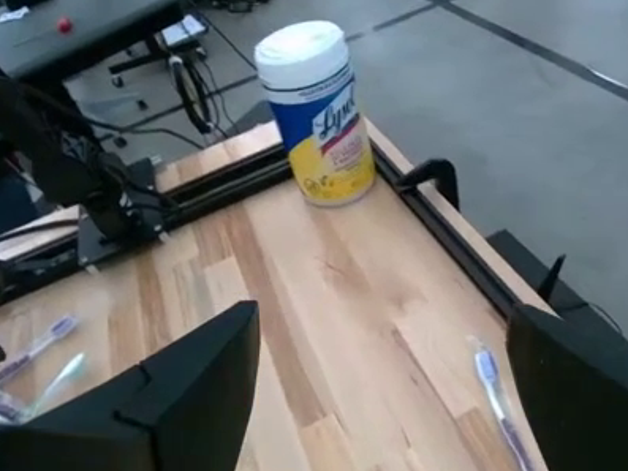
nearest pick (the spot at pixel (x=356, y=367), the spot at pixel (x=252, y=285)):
The spot at pixel (x=356, y=367).
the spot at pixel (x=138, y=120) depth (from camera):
9.6 feet.
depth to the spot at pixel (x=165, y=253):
2.4 feet.
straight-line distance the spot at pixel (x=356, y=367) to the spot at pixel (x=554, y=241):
4.5 feet.
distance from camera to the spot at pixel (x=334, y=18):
11.4 feet.
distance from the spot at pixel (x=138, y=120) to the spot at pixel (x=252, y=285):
8.4 feet.
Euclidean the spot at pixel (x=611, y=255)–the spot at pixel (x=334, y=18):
8.5 feet.
